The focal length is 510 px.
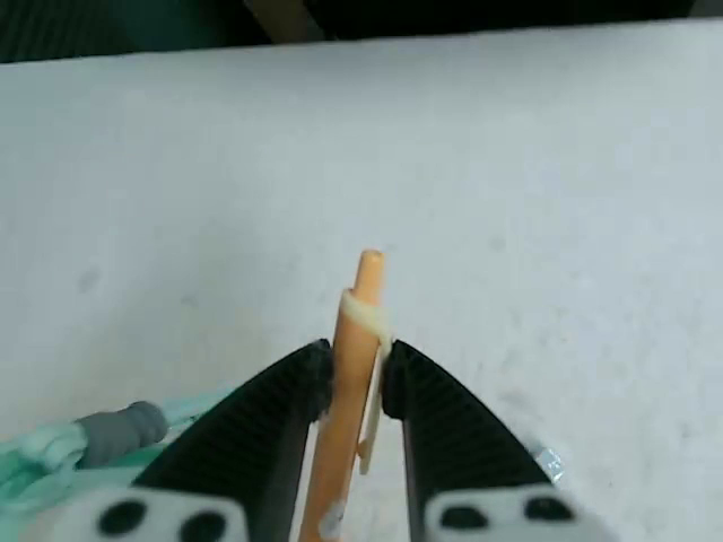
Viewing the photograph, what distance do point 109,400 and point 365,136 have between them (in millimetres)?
272

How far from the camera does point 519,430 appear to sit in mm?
309

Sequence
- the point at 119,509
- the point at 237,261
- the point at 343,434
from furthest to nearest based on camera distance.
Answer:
1. the point at 237,261
2. the point at 343,434
3. the point at 119,509

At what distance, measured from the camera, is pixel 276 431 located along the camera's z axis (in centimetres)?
9.7

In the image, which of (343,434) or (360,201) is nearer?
(343,434)

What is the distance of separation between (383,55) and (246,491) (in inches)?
14.82

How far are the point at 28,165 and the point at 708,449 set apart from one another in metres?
0.55

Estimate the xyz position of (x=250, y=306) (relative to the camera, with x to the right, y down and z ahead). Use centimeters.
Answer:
(-7.6, 3.2, 37.1)

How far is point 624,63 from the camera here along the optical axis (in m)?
0.35

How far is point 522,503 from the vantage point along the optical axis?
7.8cm

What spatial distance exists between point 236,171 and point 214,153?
0.090ft

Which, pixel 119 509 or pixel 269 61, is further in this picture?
pixel 269 61

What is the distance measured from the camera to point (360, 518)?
1.028 ft

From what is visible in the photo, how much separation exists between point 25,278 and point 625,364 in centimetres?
45.0

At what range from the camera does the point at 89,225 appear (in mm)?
425

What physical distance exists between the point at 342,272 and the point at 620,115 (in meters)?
0.21

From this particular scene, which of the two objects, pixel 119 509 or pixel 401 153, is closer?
pixel 119 509

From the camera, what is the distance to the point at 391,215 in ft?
1.20

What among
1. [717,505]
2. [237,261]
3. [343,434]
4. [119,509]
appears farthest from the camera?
[237,261]

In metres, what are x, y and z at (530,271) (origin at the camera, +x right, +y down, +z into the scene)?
(0.113, 0.005, 0.332)

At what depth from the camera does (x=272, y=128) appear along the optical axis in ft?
1.34

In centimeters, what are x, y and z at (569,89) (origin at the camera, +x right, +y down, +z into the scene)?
(14.9, -12.0, 35.8)

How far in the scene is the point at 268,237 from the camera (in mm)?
383
